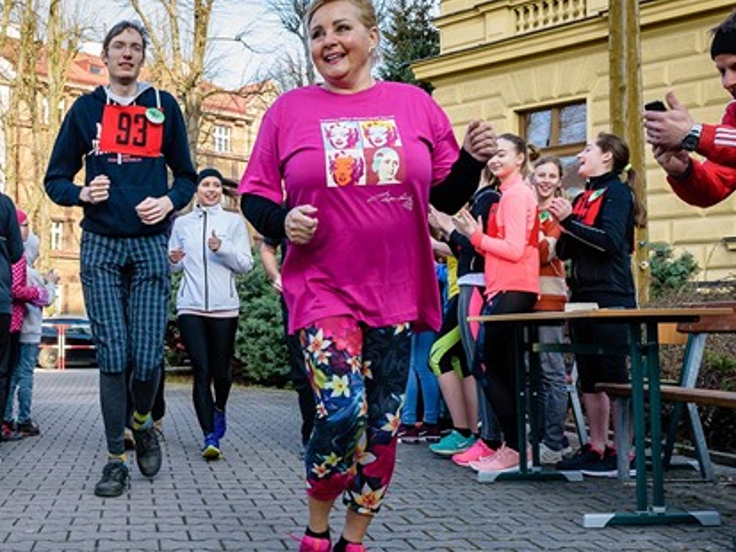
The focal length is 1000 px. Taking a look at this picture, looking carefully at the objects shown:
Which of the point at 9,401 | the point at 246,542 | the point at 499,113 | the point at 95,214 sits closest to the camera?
the point at 246,542

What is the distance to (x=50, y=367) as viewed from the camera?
2627cm

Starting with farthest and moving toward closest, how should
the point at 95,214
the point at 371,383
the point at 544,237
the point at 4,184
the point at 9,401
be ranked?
the point at 4,184 → the point at 9,401 → the point at 544,237 → the point at 95,214 → the point at 371,383

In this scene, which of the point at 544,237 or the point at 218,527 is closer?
the point at 218,527

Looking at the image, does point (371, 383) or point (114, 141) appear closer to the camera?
point (371, 383)

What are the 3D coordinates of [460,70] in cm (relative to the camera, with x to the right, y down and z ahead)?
(191, -427, 2093)

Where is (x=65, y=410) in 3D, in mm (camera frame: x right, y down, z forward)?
(-3668, 1629, 11837)

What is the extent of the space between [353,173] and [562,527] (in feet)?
7.81

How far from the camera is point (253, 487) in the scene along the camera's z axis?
6282 mm

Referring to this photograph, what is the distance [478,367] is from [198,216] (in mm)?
2900

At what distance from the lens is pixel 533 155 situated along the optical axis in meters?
8.19

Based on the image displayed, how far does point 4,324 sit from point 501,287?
11.9ft

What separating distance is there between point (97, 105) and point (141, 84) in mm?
349

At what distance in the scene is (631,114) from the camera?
11255 mm

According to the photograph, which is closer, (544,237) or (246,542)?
(246,542)

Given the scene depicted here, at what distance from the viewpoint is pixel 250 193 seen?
12.6ft

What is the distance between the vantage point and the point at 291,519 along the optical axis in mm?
5211

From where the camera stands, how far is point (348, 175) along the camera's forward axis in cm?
371

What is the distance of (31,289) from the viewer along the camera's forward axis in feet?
29.1

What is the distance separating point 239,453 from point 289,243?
4462 mm

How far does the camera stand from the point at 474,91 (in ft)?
68.8

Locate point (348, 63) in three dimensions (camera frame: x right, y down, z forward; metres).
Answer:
(-0.08, -0.81, 3.81)

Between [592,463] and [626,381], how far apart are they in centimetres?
64
